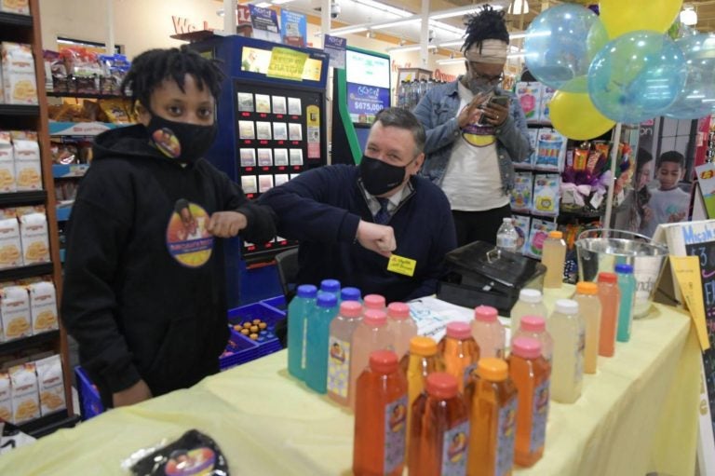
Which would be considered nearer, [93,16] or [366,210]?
[366,210]

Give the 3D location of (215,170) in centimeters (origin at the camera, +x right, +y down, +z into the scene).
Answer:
(-52, -24, 185)

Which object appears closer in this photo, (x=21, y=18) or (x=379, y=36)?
(x=21, y=18)

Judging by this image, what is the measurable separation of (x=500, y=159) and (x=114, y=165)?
226 centimetres

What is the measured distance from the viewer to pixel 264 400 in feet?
3.96

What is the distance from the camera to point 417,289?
213cm

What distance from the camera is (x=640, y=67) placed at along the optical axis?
7.25 feet

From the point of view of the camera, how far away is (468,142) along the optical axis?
305 cm

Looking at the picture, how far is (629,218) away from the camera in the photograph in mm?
5246

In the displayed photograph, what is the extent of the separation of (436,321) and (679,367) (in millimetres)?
1074

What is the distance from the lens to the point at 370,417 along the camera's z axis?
88 centimetres

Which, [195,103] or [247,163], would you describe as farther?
[247,163]

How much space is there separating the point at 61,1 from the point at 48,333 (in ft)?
28.1

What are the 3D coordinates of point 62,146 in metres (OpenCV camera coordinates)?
(-2.00, -0.62, 3.46)

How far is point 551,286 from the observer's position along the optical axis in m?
2.27

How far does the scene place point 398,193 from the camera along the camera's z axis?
2.12m

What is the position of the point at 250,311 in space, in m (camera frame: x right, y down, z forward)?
(-0.73, 0.50, 3.49)

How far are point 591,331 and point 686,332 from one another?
810 mm

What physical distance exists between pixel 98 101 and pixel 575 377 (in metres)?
3.62

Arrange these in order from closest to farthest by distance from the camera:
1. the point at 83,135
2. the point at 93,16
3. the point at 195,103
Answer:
1. the point at 195,103
2. the point at 83,135
3. the point at 93,16

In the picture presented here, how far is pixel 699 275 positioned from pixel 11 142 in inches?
125

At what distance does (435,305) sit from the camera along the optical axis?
1820 mm

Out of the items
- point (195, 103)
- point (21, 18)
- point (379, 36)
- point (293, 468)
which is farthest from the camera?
point (379, 36)
